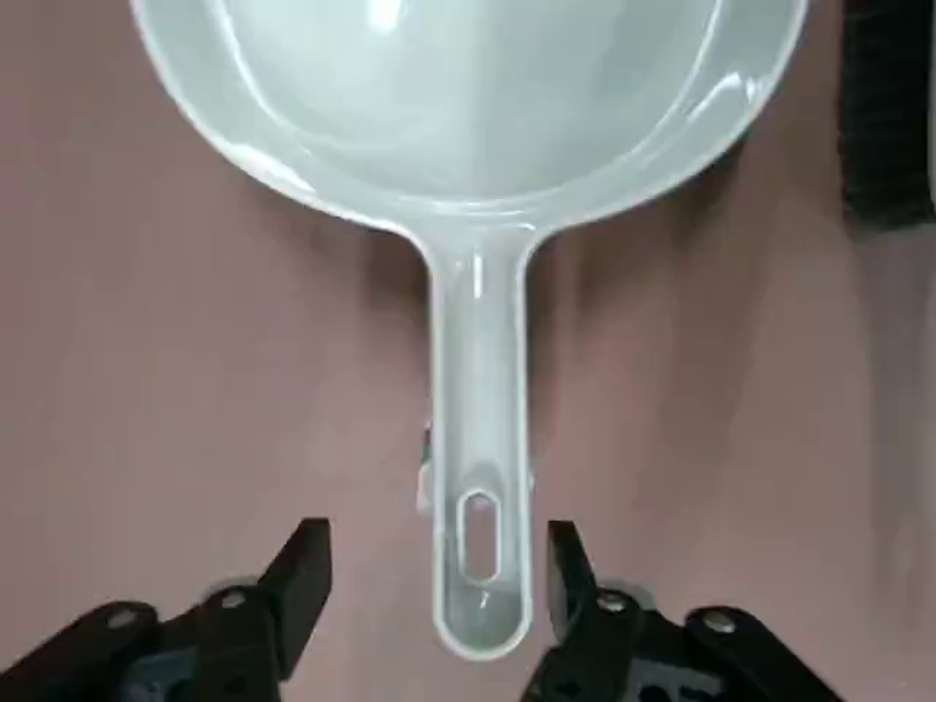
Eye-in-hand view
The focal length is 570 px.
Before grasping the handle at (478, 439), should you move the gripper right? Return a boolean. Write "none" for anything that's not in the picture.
true
